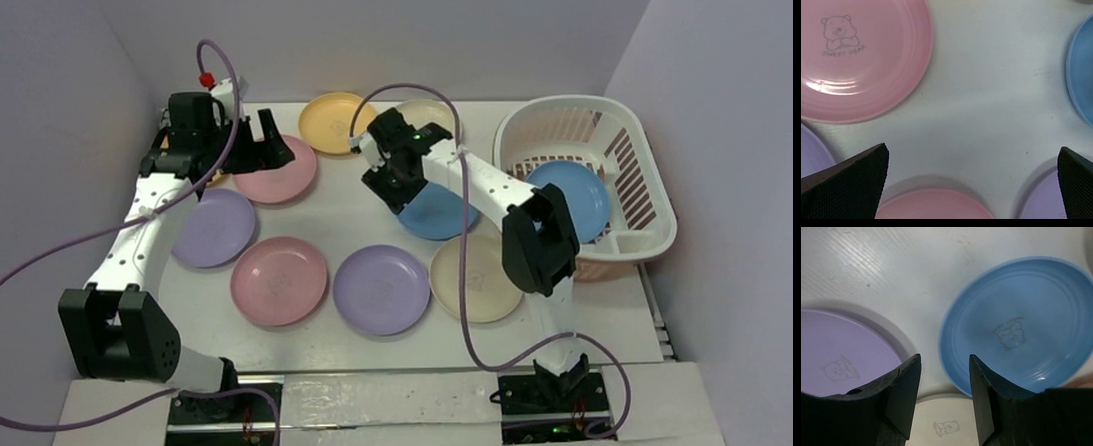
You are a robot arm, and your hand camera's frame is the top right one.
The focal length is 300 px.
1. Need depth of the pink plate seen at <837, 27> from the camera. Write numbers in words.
Thirteen inches.
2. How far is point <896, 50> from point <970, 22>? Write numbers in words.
Four inches.
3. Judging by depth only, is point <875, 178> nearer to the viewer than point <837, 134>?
Yep.
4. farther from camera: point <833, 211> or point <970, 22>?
Point <970, 22>.
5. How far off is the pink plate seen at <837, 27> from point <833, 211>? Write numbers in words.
Eleven inches.
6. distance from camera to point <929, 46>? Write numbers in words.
Fourteen inches.
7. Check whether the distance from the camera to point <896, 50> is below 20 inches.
Yep.
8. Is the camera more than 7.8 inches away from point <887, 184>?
Yep.
